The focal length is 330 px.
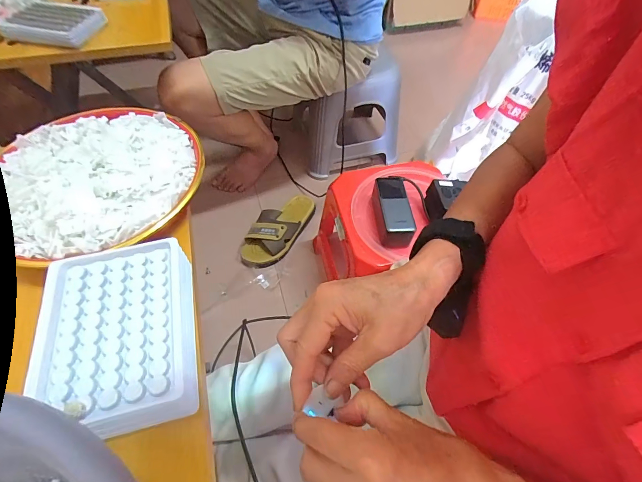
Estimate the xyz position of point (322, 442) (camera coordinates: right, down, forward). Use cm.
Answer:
(0.1, 11.8, 19.6)

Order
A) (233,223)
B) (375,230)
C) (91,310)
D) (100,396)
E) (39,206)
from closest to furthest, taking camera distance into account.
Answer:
(100,396)
(91,310)
(39,206)
(375,230)
(233,223)

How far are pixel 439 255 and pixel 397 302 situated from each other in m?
0.056

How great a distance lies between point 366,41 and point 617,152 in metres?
0.719

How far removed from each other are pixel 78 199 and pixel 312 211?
68.3cm

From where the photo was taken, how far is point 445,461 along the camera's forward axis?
0.183 metres

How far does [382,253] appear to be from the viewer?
599mm

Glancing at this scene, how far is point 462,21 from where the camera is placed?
1698mm

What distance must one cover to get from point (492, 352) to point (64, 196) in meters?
0.399

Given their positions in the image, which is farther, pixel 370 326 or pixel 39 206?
pixel 39 206

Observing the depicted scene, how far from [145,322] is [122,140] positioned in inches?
8.61

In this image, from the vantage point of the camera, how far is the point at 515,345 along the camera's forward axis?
256 millimetres

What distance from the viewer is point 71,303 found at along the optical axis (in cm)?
25.3

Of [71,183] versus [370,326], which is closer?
[370,326]

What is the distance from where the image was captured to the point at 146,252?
284 mm

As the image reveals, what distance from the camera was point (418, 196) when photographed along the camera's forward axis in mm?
684

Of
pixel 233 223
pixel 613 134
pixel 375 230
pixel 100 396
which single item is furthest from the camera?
pixel 233 223

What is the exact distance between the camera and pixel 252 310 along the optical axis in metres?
0.822

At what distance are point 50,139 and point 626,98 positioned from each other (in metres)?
0.485

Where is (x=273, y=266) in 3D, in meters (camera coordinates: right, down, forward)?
(-0.125, 0.067, 0.876)

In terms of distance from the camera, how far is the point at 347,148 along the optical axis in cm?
100.5

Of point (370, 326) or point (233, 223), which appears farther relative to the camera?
point (233, 223)

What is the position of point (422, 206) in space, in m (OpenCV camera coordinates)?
(0.209, -0.072, 0.685)
